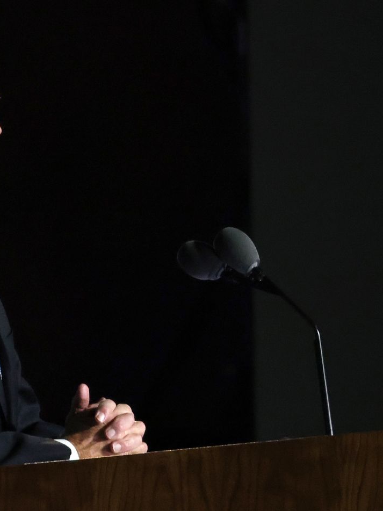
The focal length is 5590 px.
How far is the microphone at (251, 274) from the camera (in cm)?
749.3
